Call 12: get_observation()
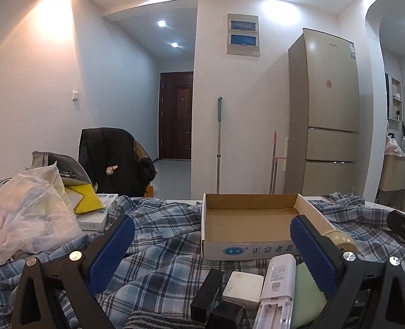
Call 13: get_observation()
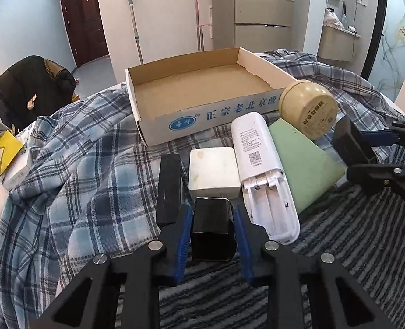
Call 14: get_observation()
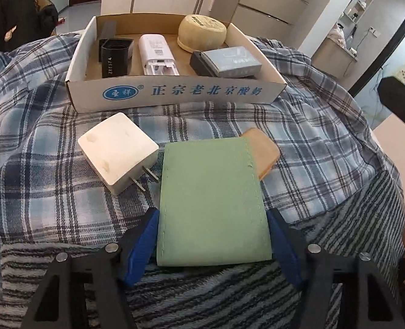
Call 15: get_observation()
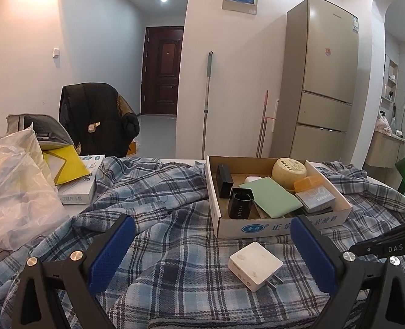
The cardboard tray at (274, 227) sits 23cm from the camera.
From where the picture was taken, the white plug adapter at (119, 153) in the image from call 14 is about 12cm away.
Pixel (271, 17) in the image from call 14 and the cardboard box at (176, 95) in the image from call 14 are 137cm apart.
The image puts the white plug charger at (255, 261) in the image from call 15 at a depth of 18cm.
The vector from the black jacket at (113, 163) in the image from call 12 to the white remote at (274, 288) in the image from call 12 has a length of 144cm.
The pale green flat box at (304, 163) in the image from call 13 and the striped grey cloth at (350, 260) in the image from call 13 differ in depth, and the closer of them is the striped grey cloth.
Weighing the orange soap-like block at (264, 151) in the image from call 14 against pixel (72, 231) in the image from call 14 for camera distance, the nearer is pixel (72, 231) in the image from call 14.
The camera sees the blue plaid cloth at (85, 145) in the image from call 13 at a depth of 21cm.
